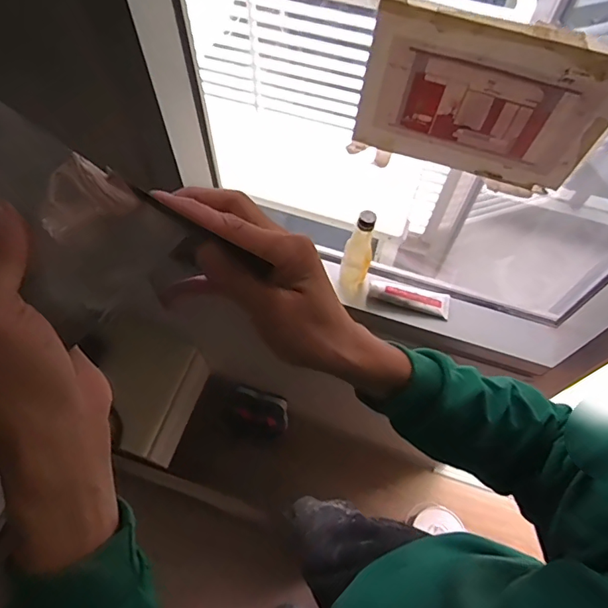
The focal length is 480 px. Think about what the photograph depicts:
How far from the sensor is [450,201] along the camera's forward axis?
2.079 metres

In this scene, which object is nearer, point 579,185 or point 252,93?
point 252,93

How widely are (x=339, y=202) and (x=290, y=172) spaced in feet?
0.894

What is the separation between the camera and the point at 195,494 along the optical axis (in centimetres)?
146.0

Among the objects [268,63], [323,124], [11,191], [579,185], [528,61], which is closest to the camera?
[11,191]

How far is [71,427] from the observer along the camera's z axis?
229 millimetres

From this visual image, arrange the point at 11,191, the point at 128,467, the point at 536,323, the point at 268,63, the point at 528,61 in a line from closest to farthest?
the point at 11,191 < the point at 528,61 < the point at 536,323 < the point at 128,467 < the point at 268,63

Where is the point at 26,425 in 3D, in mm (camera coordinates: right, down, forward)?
(-121, 53, 210)

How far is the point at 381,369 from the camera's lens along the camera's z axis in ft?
1.053

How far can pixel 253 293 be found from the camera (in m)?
0.283

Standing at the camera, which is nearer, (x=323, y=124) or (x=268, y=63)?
(x=268, y=63)

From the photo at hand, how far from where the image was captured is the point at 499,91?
579 mm

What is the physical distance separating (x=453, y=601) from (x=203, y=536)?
123.9cm

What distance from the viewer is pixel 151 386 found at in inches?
59.77

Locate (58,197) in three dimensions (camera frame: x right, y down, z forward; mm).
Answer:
(-127, -55, 248)

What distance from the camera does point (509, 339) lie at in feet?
3.097

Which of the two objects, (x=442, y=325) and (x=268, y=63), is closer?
(x=442, y=325)

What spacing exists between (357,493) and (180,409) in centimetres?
75.2

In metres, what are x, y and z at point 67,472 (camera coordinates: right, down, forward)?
(-0.112, 0.079, 0.227)

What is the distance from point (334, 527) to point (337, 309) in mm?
551

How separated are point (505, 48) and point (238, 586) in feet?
4.858

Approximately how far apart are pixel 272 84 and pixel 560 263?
49.50 inches

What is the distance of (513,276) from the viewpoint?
6.426 ft
